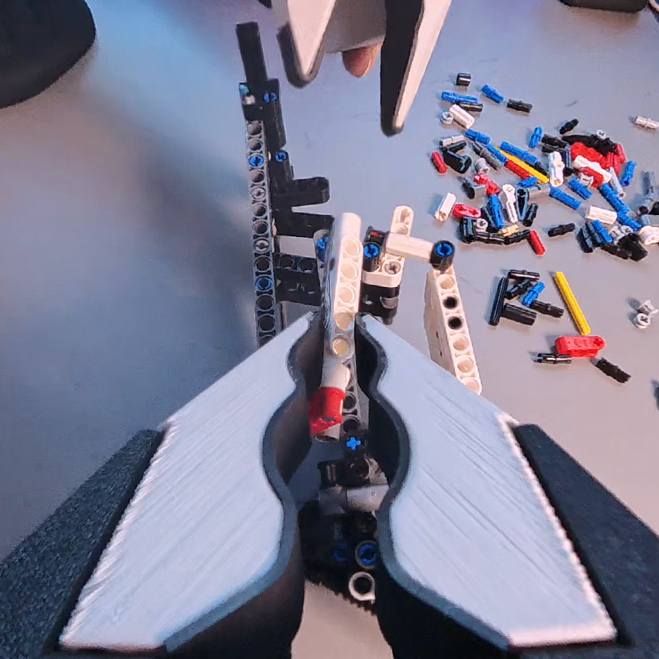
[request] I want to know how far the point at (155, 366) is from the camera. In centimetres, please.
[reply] 24.3 centimeters
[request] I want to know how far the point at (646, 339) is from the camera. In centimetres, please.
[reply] 28.6 centimeters
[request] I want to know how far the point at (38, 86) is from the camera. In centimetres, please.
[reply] 32.9 centimeters
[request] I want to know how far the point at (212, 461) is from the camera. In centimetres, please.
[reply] 8.7 centimeters
